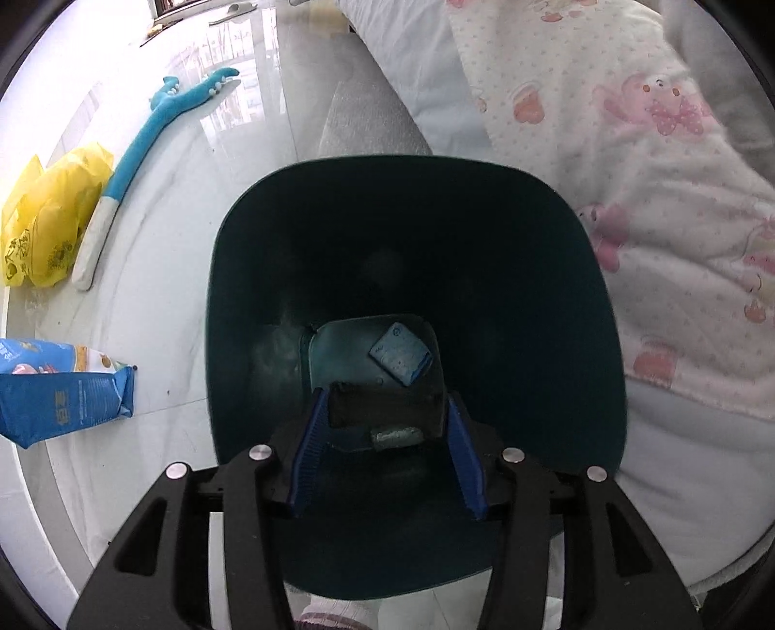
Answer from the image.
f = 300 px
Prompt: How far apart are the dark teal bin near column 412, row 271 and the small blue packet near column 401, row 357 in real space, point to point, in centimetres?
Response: Approx. 13.5 cm.

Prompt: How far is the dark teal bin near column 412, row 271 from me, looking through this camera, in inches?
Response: Approx. 11.3 in.

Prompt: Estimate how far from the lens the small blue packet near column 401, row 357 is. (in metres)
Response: Approx. 0.382 m.

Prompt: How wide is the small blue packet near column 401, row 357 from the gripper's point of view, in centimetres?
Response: Approx. 7.2 cm.

